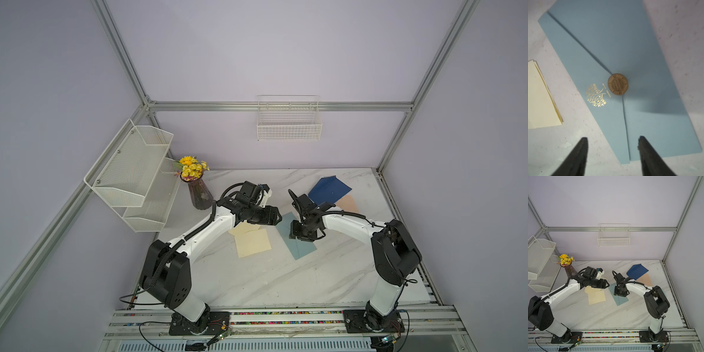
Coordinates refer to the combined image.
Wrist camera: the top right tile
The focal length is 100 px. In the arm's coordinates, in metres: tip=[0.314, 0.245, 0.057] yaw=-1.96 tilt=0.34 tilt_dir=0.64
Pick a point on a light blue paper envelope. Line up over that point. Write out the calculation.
Light blue paper envelope: pixel (610, 45)
Where the gripper would land: (622, 116)
Offset right in the image ≈ -0.015 m
Offset up in the image ≈ 0.085 m
Image right, in the arm's axes = (cos(yaw), sin(yaw)) = (cos(-1.96), sin(-1.96)) = (-0.379, -0.925)
Image up, in the arm's axes = (-sin(yaw), cos(yaw)) = (0.925, -0.379)
Move = offset right × image right + offset up × image up = -0.015 × (-0.379, -0.925) + 0.085 × (0.925, -0.379) = (0.084, -0.018) m
New position = tip + move = (0.314, 0.245) + (0.084, -0.018) = (0.398, 0.227) m
Distance to move = √(0.084² + (-0.018)²) = 0.086 m
Lined up before the move (within 0.02 m)? 0.086 ≥ 0.02, so no
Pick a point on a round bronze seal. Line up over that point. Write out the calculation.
Round bronze seal: pixel (618, 84)
Where the gripper would land: (622, 116)
Offset right in the image ≈ -0.006 m
Offset up in the image ≈ 0.042 m
Image right, in the arm's axes = (cos(yaw), sin(yaw)) = (cos(-1.96), sin(-1.96)) = (-0.379, -0.925)
Image up, in the arm's axes = (-sin(yaw), cos(yaw)) = (0.925, -0.379)
Move = offset right × image right + offset up × image up = -0.006 × (-0.379, -0.925) + 0.042 × (0.925, -0.379) = (0.041, -0.010) m
New position = tip + move = (0.314, 0.245) + (0.041, -0.010) = (0.355, 0.235) m
Distance to move = √(0.041² + (-0.010)²) = 0.042 m
Lined up before the move (within 0.02 m)? 0.042 ≥ 0.02, so no
